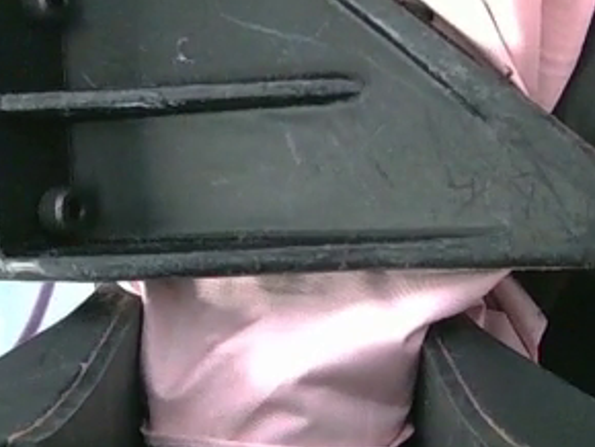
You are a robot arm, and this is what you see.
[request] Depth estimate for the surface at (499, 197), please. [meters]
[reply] Roughly 0.091 meters.
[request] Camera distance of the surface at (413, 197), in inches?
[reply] Roughly 3.7 inches.
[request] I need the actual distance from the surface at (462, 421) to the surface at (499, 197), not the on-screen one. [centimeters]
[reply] Roughly 2.5 centimeters.
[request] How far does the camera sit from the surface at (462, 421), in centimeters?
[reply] Roughly 8.6 centimeters.
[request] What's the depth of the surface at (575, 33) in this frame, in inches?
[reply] Roughly 4.0 inches.
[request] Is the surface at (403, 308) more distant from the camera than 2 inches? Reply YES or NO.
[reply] YES.
